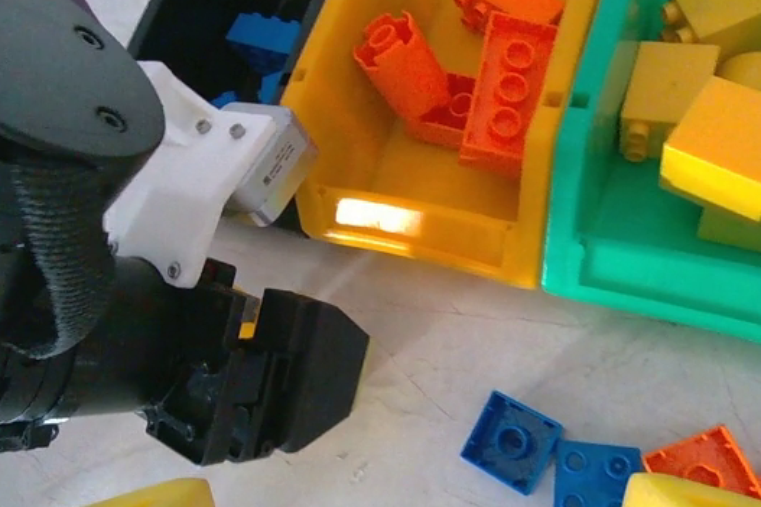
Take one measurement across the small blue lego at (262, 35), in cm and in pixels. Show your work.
Physical size ≈ 3.1 cm
Endpoints: (250, 64), (270, 18)
Apparent size = √((270 − 250)² + (64 − 18)²) = 50 px
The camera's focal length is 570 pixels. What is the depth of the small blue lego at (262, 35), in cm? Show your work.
Distance from the camera = focal length × physical size / apparent size = 570 × 3.1 / 50 = 35.3 cm
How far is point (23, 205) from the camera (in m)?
0.10
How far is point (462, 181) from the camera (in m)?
0.29
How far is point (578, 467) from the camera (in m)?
0.22
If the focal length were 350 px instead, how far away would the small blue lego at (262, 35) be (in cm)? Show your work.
Distance from the camera = focal length × physical size / apparent size = 350 × 3.1 / 50 = 21.7 cm
